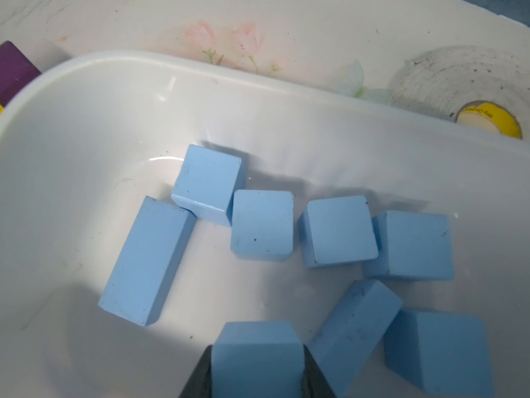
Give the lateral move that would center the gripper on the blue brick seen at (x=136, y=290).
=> Left: 0.060 m
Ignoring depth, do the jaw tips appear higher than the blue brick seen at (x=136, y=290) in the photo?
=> No
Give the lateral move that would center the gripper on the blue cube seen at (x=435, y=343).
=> Right: 0.080 m
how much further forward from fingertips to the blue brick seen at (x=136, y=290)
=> 0.033 m
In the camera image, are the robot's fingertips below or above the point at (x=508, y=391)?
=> Above
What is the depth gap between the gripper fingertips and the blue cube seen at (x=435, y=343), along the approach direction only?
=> 0.009 m
